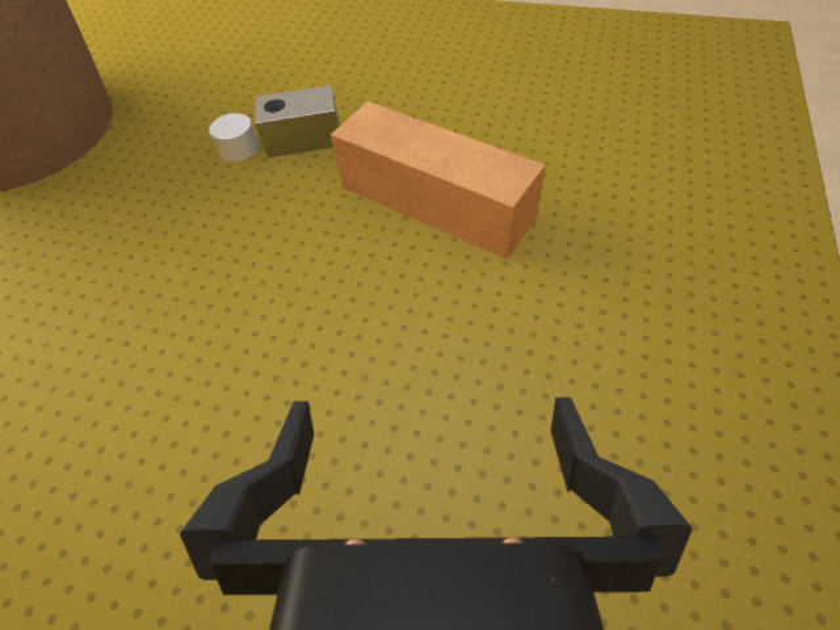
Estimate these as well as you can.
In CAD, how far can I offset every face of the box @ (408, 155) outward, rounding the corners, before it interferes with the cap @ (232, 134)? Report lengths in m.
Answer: 0.11
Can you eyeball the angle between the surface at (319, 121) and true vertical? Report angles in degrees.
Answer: 0
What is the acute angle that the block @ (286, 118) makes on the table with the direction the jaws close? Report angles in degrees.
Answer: 10
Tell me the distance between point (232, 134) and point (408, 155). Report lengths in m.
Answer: 0.19
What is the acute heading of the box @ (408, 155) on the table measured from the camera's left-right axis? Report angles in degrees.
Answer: 33
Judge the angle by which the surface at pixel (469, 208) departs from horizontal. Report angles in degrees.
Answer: 90
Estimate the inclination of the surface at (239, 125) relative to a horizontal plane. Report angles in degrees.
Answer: 1
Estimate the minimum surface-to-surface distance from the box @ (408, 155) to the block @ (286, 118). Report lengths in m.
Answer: 0.04
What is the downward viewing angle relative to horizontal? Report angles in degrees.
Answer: 56
